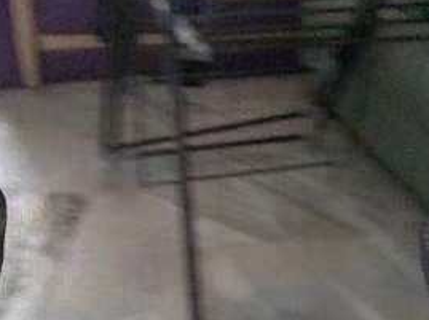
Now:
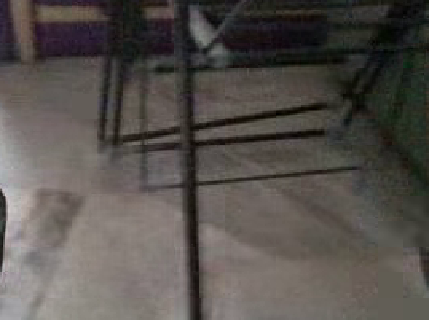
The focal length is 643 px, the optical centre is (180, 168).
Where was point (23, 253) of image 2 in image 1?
[36, 245]
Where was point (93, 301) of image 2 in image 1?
[102, 280]
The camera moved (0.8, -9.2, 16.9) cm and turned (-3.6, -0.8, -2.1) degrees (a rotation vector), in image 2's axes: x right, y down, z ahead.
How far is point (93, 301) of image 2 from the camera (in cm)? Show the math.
Same point in image 1: (102, 280)
Lens distortion: small
Without the rotation = (102, 280) rotated by (3.6, 0.8, 2.1) degrees = (108, 236)
Shift in y = 236 − 301 = -65 px
Pixels from centre = 236 − 168 = 68 px
Depth = (focal length × move down − pixels from centre × move ahead) / shift = (643 × (-9.2) − 68 × 16.9) / (-65) = (-5915.6 − 1149.2) / (-65) = -7064.8 / (-65) = 108.7 cm
